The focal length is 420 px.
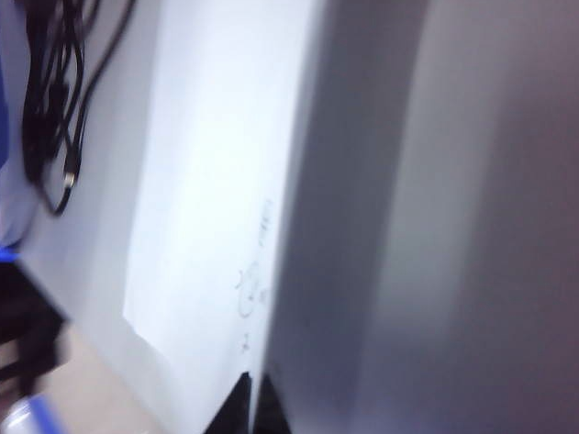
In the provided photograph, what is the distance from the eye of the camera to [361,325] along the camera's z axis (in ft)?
0.423

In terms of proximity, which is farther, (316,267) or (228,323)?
(228,323)

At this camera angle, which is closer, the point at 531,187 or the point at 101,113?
the point at 531,187

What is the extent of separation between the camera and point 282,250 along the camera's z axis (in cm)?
15.6

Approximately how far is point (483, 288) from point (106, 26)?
0.320 metres

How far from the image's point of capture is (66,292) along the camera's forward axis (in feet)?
1.108

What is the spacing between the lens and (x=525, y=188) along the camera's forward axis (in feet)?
0.316

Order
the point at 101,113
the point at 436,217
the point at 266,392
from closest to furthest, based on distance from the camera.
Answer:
1. the point at 266,392
2. the point at 436,217
3. the point at 101,113

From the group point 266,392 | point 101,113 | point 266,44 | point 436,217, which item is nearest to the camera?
point 266,392

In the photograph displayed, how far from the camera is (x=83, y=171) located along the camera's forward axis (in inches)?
13.07

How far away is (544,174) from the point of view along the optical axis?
0.306ft

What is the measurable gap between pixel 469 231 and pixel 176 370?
6.29 inches

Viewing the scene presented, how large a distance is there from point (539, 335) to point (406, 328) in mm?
34

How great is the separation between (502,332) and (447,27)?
0.258 feet

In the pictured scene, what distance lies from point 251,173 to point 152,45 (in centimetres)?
13.1

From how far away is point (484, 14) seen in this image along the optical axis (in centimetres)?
10.3

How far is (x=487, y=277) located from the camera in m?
0.102

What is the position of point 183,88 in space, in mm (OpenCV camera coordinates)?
(-56, -67, 219)

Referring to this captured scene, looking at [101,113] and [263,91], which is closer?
[263,91]

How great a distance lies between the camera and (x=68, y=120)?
14.15 inches

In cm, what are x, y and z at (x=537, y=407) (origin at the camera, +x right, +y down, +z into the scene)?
(5.6, 4.3, 9.4)

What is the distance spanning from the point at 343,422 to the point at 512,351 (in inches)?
2.30

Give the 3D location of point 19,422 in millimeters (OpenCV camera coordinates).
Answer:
(-254, 193, 394)
